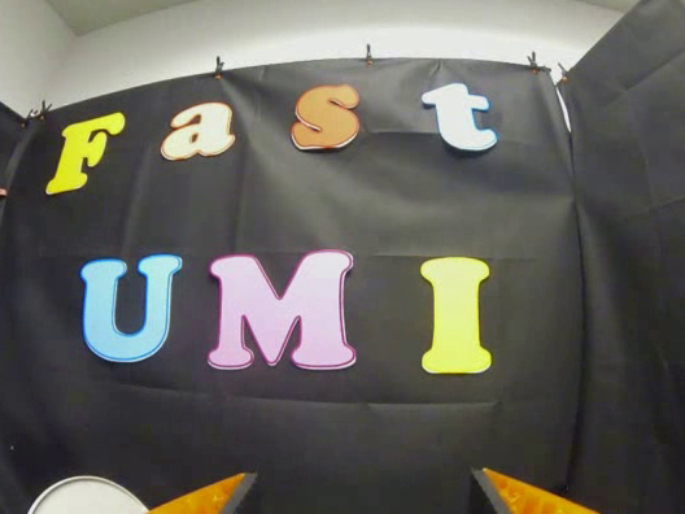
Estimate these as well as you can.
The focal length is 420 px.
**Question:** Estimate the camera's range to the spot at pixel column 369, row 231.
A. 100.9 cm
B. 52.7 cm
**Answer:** A

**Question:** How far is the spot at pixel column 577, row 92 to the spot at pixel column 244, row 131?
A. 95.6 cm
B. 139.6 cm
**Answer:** A

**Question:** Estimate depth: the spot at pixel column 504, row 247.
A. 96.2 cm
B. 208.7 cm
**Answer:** A

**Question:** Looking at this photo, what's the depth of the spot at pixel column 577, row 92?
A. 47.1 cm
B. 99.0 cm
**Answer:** B

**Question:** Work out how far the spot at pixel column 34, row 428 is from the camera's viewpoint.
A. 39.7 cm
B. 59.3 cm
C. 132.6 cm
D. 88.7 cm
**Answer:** D

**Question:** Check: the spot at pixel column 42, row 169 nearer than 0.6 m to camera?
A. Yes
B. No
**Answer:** B

